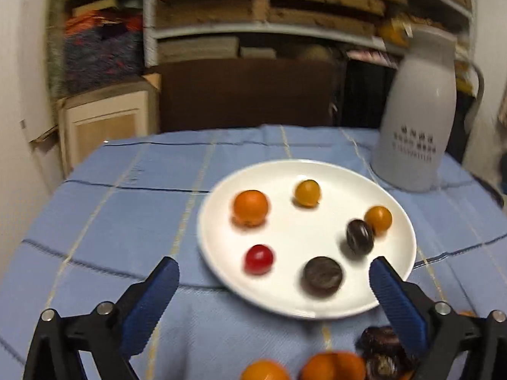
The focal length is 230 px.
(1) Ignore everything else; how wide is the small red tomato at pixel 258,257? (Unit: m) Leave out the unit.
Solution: 0.028
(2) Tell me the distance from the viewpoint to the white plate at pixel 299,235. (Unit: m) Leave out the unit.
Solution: 0.279
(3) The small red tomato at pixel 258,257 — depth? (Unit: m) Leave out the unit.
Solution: 0.216
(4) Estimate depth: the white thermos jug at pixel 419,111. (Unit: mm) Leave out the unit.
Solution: 310
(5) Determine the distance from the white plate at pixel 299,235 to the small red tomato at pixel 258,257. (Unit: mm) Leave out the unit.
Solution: 78
